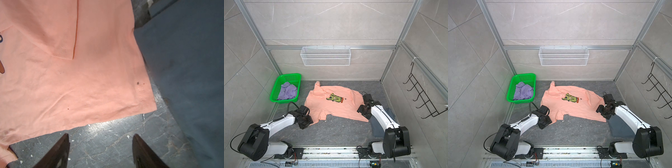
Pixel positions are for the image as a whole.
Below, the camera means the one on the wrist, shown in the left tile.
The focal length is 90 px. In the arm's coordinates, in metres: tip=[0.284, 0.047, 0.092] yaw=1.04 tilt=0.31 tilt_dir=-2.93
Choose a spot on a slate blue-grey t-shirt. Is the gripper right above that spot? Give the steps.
Slate blue-grey t-shirt: at (198, 58)
Where the gripper would land: (110, 102)
Error right in the picture ≈ 0.104 m
Error up in the picture ≈ 0.073 m
Picture right, in the arm's axes = (cos(yaw), sin(yaw)) = (cos(1.04), sin(1.04)) = (0.506, 0.862)
Picture up, in the arm's axes = (-sin(yaw), cos(yaw)) = (-0.862, 0.506)
Move = error right · picture right + error up · picture up = 0.104 · (0.506, 0.862) + 0.073 · (-0.862, 0.506) = (-0.010, 0.127) m
Goal = tip + move = (0.284, 0.047) + (-0.010, 0.127) = (0.274, 0.174) m
Distance to move = √((-0.010)² + 0.127²) = 0.127 m
Lined up (within 0.02 m)? 0.127 ≥ 0.02, so no
